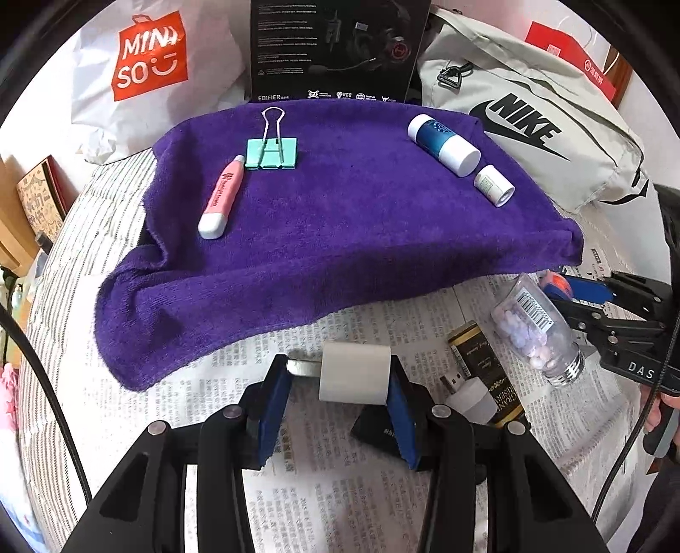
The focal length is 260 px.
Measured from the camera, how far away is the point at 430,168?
0.720ft

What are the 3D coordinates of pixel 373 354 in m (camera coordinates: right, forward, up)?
(0.015, 0.104, -0.024)

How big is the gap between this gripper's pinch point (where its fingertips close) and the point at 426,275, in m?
0.068

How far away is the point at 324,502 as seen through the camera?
0.094m

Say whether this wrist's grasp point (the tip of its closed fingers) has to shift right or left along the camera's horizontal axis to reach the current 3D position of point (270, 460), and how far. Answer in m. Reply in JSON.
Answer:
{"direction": "left", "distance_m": 0.031}

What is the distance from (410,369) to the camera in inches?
5.23

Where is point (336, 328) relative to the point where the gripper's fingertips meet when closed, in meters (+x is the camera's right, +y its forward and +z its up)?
(0.000, 0.010, 0.017)

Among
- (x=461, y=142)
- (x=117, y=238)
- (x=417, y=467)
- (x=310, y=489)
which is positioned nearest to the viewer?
(x=417, y=467)

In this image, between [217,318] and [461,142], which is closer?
[217,318]

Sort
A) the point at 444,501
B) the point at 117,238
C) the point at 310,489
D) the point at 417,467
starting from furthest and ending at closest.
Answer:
1. the point at 117,238
2. the point at 310,489
3. the point at 417,467
4. the point at 444,501

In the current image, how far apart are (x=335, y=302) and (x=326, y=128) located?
0.201 meters

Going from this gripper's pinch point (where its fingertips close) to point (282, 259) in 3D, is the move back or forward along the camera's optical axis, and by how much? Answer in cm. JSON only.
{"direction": "forward", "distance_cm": 2.2}

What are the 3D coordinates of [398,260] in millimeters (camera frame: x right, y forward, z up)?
(30, 122, 17)

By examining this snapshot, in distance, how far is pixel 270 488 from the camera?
0.314 ft

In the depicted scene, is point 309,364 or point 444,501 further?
point 309,364

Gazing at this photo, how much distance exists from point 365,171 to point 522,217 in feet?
0.542

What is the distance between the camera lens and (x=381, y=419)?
0.358 ft

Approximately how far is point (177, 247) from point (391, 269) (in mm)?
121

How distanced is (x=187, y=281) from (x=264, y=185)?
0.113 meters

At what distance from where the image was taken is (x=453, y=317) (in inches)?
5.92

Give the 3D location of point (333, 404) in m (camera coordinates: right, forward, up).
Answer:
(-0.001, 0.121, -0.054)

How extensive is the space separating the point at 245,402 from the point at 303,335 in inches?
2.29

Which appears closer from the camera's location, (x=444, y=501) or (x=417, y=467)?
(x=444, y=501)

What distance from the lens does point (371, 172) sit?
0.204 metres

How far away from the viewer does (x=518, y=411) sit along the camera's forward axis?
0.112 m

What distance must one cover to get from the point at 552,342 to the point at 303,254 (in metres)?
0.167

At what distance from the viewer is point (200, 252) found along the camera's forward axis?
14.8 centimetres
